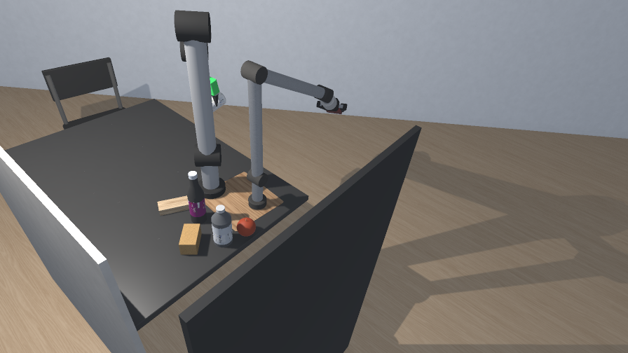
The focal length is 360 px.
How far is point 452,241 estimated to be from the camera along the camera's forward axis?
2.69m

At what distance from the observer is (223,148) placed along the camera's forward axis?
5.912 feet

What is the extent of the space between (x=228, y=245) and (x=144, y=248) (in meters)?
0.29

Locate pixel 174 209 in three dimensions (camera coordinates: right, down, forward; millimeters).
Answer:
(-550, 128, 1434)

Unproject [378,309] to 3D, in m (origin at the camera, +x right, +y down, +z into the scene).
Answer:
(0.388, 0.803, 2.205)

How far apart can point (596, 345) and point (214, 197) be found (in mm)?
2370

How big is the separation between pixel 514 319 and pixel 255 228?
182.5 centimetres

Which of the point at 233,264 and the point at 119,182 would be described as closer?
the point at 119,182

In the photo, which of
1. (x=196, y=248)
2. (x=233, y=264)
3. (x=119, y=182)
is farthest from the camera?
(x=233, y=264)

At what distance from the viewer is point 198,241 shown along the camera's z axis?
51.57 inches

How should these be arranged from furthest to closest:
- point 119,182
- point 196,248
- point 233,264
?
1. point 233,264
2. point 119,182
3. point 196,248

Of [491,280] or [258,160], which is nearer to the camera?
[258,160]

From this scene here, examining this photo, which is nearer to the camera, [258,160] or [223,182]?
[258,160]

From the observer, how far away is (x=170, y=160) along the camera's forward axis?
169.2cm

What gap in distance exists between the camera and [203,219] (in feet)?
4.63

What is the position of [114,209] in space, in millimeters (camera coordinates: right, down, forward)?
(-782, 128, 1431)

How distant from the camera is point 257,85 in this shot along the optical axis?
1.16 metres

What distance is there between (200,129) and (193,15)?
1.310ft

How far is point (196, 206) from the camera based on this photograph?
135.4 cm

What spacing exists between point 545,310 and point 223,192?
2157 mm

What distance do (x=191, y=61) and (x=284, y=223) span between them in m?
1.68

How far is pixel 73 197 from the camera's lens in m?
1.46

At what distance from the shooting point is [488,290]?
2.39m
